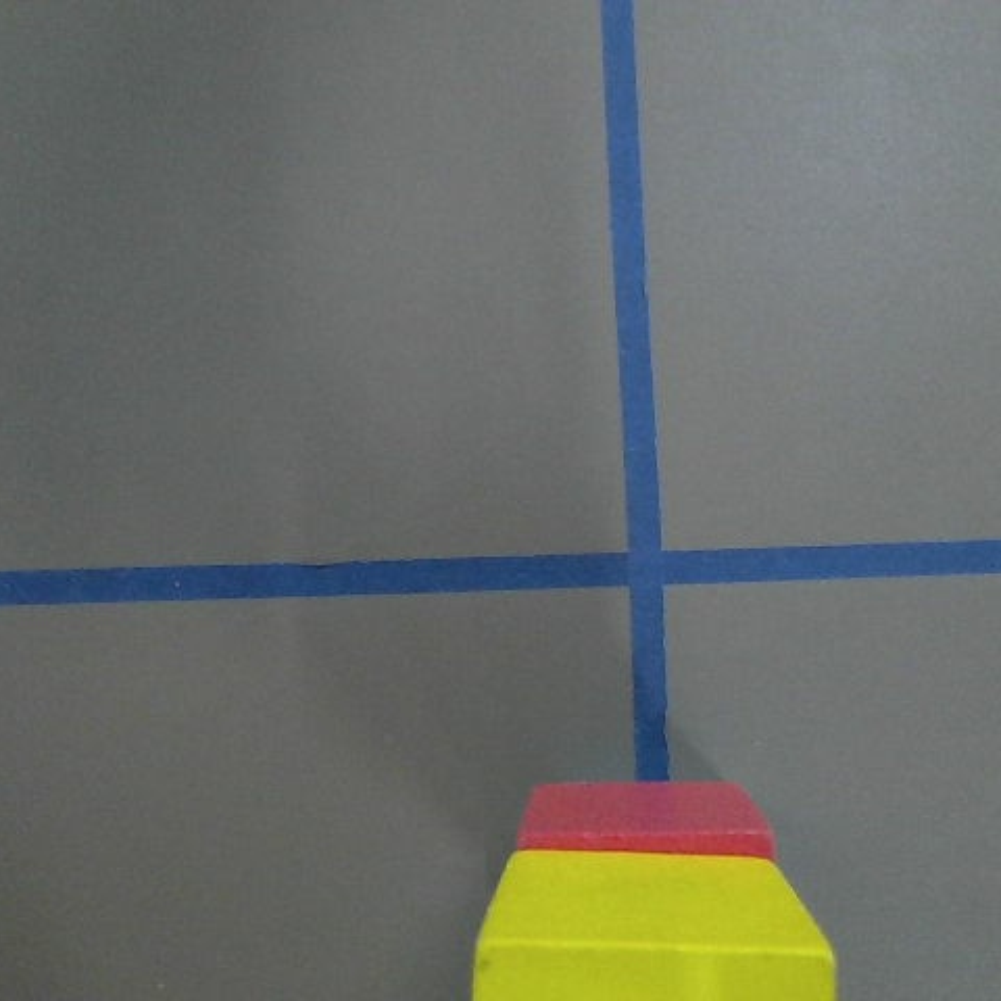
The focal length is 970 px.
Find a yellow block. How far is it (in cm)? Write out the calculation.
Pixel: (582, 926)
Opposite edges: (482, 925), (816, 925)
Size in the image = 816 − 482 = 334 px
True size ≈ 5.9 cm
Depth = focal length × true size ÷ size in the image = 970 × 5.9 ÷ 334 = 17.1 cm
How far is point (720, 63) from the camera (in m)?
0.299
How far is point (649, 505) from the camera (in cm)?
28.8
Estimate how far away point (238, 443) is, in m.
0.288
